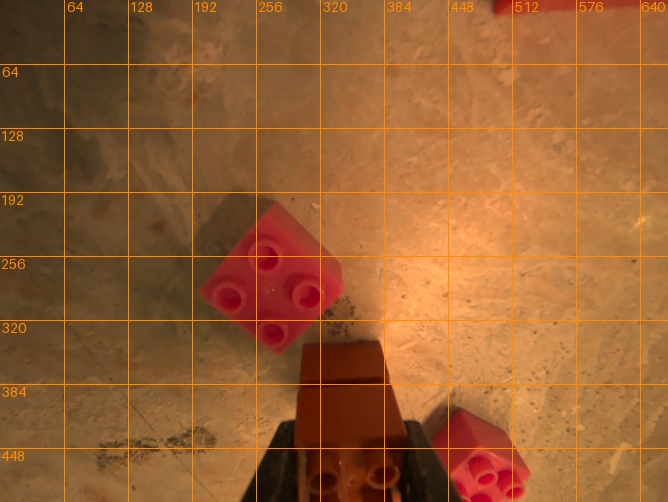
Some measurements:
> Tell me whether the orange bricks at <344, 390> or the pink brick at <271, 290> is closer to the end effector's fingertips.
the orange bricks
